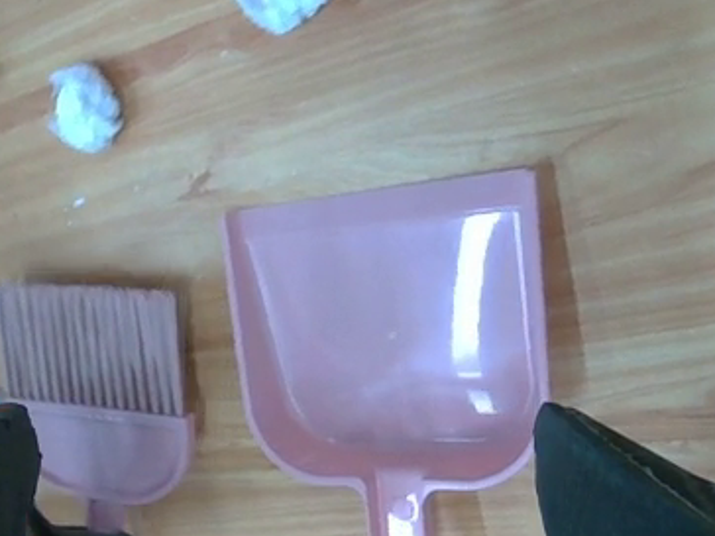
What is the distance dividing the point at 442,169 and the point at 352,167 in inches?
1.57

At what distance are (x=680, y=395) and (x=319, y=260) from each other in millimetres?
160

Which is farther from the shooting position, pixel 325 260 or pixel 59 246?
pixel 59 246

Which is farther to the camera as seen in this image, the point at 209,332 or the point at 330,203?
the point at 209,332

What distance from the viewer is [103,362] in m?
0.446

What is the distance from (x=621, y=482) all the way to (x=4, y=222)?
1.364 feet

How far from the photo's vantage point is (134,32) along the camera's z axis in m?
0.392

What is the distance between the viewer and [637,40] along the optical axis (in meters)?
0.317

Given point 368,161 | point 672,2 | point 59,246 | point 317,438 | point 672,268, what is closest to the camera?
point 672,2

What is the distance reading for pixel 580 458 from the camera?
0.120m

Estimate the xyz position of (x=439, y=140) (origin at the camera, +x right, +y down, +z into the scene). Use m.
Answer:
(0.032, -0.052, 0.351)

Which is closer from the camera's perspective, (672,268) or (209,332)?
(672,268)

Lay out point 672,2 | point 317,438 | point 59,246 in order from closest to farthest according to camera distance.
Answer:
point 672,2 → point 317,438 → point 59,246

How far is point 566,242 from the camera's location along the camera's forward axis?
1.124ft

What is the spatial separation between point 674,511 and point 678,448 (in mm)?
272

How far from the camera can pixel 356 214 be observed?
1.222 ft

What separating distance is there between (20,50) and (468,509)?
31.5 centimetres

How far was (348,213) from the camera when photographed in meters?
0.373

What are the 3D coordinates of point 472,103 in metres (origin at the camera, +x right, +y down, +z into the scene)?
(0.045, -0.065, 0.343)

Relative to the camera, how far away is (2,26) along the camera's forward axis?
1.377 feet

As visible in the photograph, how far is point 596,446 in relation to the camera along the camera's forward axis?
11.6 cm

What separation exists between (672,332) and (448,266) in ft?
0.298

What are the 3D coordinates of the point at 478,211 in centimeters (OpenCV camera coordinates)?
(4.8, -2.3, 35.1)
